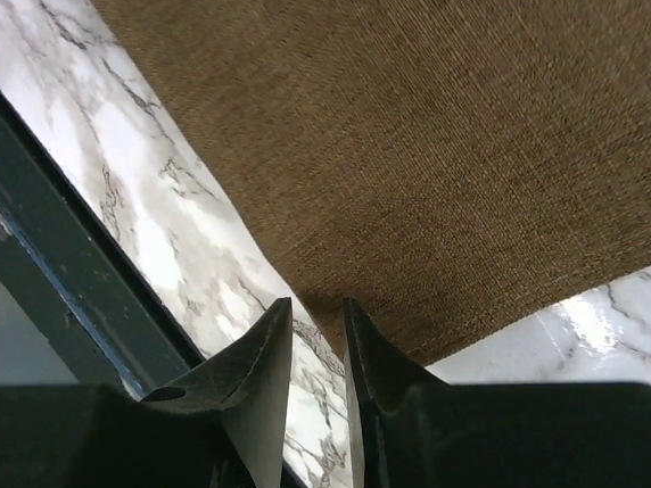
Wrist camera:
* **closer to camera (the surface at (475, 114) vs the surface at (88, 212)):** the surface at (475, 114)
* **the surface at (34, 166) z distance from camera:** 255 millimetres
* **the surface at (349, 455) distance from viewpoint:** 219 millimetres
